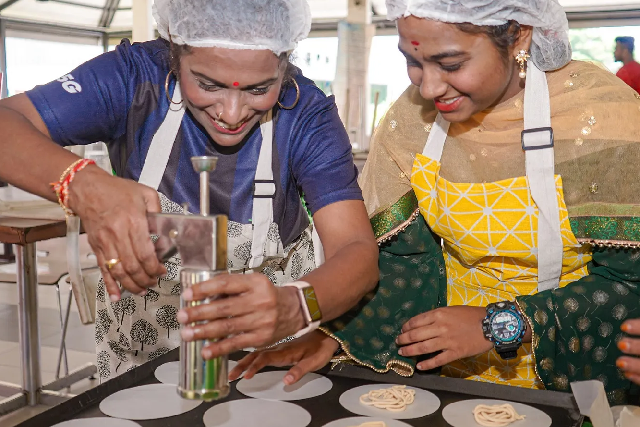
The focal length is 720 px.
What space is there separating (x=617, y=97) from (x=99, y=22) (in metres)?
12.2

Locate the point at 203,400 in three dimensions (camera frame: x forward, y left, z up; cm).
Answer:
(102, 17, -26)

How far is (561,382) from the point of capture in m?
1.51

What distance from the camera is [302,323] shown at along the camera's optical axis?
1348mm

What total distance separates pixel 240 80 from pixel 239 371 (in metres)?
0.60

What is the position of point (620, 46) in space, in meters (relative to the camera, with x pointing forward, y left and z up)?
(7.70, -3.25, 1.81)

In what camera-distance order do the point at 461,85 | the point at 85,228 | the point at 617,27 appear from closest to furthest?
the point at 85,228 < the point at 461,85 < the point at 617,27

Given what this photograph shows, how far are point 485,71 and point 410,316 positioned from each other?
1.93 ft

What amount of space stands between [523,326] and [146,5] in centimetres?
1021

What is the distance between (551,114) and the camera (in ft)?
5.12

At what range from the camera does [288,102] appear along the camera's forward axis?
1707mm

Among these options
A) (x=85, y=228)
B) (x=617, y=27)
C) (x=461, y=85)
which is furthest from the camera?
(x=617, y=27)

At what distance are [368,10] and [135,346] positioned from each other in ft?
26.8

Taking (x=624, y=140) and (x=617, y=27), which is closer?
(x=624, y=140)

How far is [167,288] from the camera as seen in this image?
1.84 m

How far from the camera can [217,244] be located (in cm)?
96

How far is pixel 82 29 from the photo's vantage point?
40.3 ft

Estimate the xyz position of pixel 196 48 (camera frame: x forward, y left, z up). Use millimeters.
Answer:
(1502, 258, 345)

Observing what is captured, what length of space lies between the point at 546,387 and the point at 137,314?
1.02 m

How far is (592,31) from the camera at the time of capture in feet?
33.0

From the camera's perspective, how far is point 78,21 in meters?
12.1

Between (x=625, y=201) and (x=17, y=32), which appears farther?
(x=17, y=32)

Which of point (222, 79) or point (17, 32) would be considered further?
point (17, 32)
